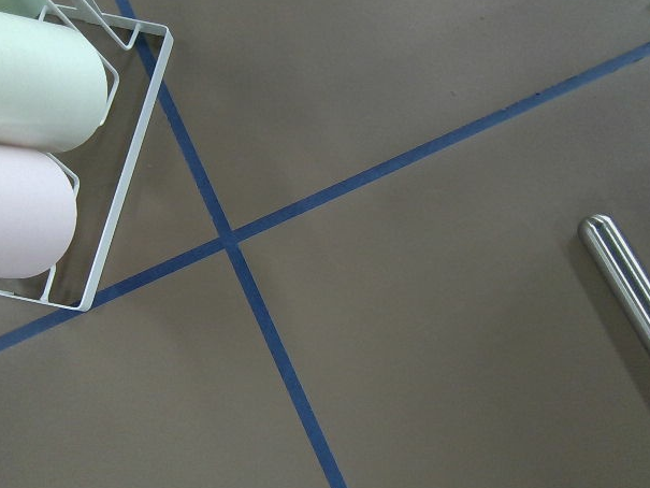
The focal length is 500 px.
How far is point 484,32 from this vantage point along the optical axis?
40.5 centimetres

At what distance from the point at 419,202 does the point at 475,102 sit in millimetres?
94

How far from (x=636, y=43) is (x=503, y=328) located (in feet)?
0.849

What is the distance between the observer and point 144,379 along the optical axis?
34.6 cm

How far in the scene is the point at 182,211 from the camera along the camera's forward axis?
373 mm

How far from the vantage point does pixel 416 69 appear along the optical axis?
1.306ft

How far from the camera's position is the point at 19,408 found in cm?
34.1

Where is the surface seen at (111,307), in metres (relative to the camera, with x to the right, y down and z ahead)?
(-0.153, 0.046, 0.357)

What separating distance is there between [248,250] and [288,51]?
6.52 inches

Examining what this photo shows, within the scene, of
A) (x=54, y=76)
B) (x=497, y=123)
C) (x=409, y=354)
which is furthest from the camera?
(x=497, y=123)

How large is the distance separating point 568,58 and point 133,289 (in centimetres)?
38.1

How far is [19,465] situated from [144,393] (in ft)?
0.310

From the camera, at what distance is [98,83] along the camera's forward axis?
0.291 meters

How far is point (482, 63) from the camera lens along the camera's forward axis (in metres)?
0.399

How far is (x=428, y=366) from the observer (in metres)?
0.349

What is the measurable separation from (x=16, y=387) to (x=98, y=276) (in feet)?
0.305

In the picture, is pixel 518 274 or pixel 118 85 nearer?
pixel 518 274

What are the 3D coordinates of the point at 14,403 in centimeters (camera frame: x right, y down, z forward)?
(-21.5, 11.1, 34.2)

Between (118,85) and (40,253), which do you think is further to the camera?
(118,85)

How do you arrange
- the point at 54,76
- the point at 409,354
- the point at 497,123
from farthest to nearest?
1. the point at 497,123
2. the point at 409,354
3. the point at 54,76

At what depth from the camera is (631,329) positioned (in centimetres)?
35.4

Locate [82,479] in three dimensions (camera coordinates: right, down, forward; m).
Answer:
(-0.163, 0.158, 0.332)

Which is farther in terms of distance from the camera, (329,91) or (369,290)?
(329,91)
